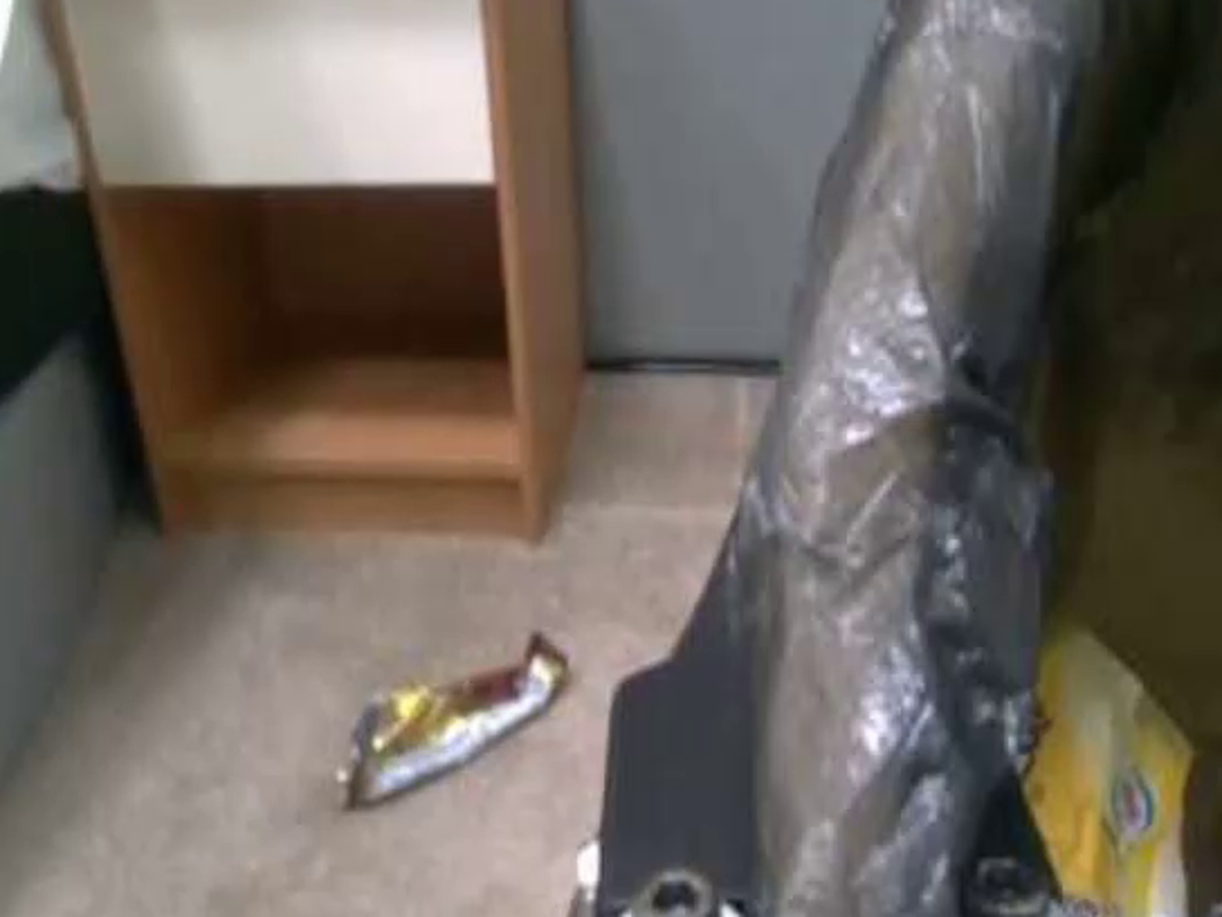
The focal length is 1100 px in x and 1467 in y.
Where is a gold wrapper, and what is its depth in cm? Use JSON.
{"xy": [450, 727], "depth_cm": 85.4}
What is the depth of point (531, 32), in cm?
98.8
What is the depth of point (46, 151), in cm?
89.6
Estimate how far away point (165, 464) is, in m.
1.071
